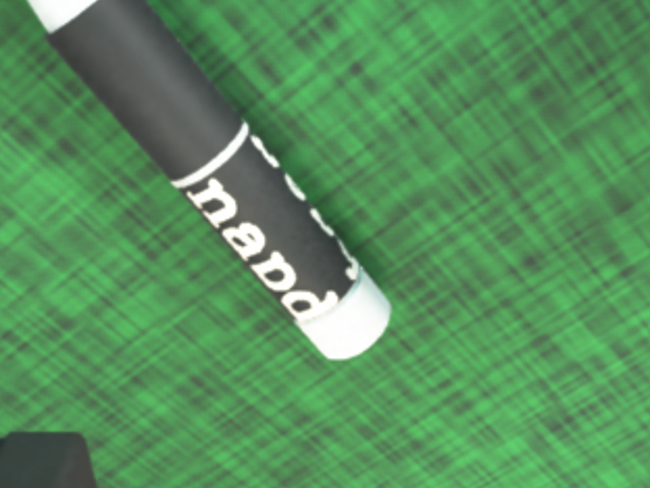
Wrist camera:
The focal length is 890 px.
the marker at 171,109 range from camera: 15.4 centimeters
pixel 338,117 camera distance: 17.3 centimeters
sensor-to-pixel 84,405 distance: 21.3 centimeters
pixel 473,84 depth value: 16.8 centimeters
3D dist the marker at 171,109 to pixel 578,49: 7.6 centimeters
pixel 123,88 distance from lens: 15.2 centimeters
